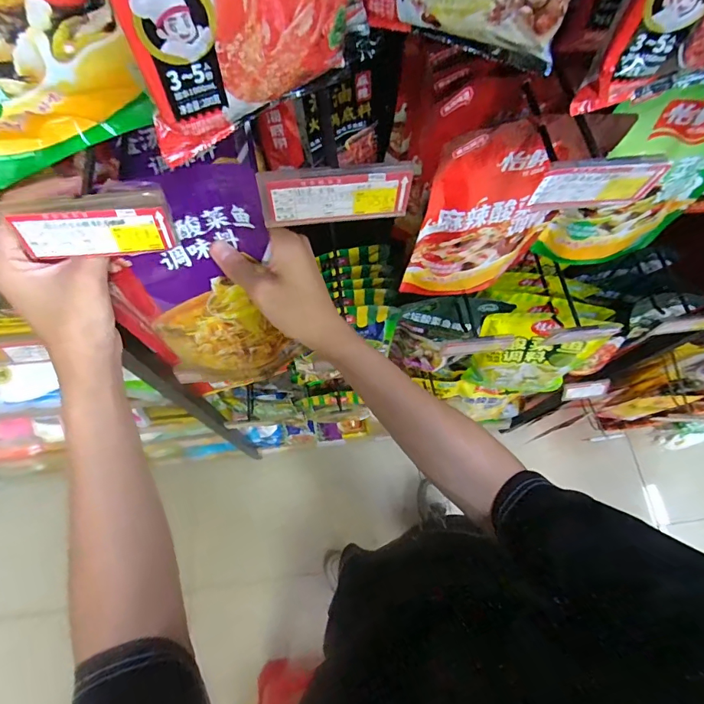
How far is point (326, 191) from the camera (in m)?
0.28
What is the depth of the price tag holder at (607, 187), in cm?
31.2
